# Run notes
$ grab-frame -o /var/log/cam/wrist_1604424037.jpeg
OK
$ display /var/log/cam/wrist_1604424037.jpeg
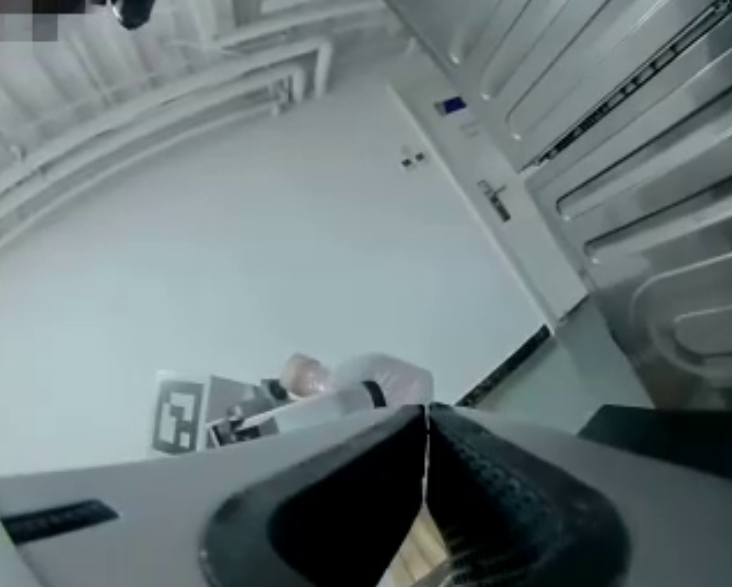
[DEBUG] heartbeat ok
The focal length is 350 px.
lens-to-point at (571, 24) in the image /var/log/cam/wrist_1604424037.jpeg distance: 0.33m
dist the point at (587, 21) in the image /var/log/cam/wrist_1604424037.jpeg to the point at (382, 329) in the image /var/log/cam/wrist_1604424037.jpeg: 1.75m
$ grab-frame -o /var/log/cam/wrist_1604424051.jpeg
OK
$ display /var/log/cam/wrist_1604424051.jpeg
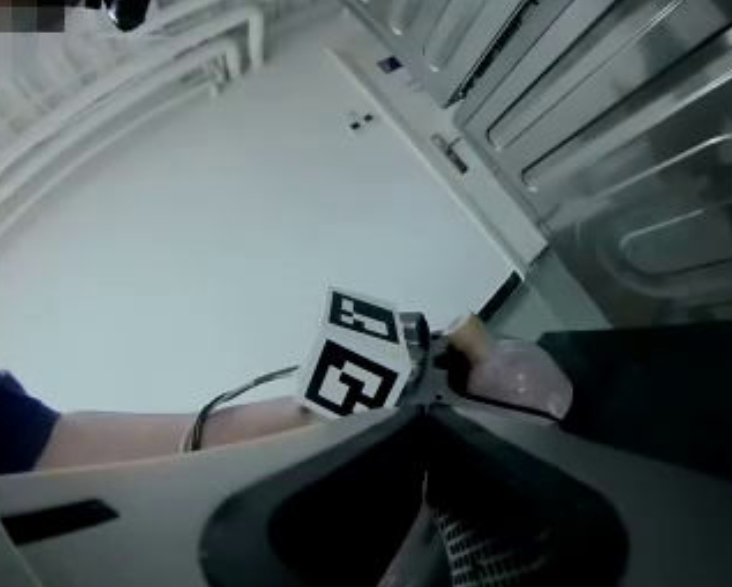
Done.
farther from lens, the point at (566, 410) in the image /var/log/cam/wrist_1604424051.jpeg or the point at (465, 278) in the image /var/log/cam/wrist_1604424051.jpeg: the point at (465, 278) in the image /var/log/cam/wrist_1604424051.jpeg
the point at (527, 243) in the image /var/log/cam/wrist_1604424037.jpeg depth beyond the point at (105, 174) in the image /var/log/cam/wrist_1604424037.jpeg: 0.46m
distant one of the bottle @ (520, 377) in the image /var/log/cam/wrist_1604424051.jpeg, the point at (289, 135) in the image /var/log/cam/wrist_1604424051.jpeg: the point at (289, 135) in the image /var/log/cam/wrist_1604424051.jpeg
